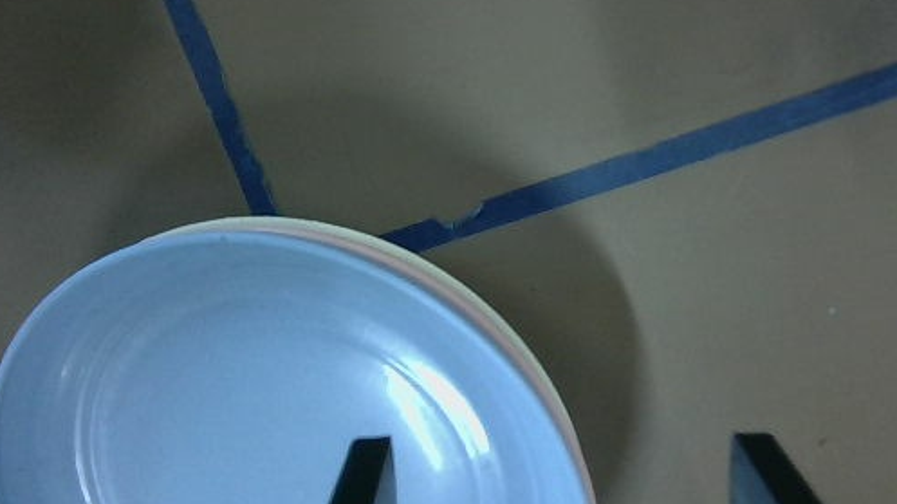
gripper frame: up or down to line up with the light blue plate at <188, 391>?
Down.
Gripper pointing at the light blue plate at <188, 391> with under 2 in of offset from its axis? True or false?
False.
